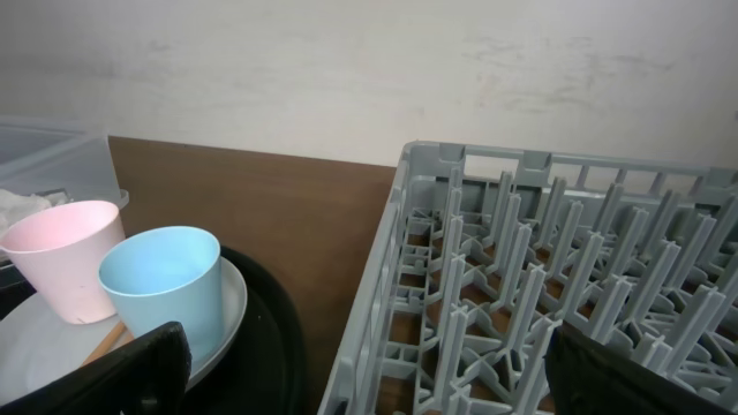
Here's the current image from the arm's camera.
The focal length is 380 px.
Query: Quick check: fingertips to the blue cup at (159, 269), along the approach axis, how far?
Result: 17.0 cm
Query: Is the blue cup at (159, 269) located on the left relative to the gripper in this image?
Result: yes
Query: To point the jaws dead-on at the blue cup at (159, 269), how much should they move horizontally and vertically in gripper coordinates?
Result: left: 16.1 cm; down: 9.3 cm
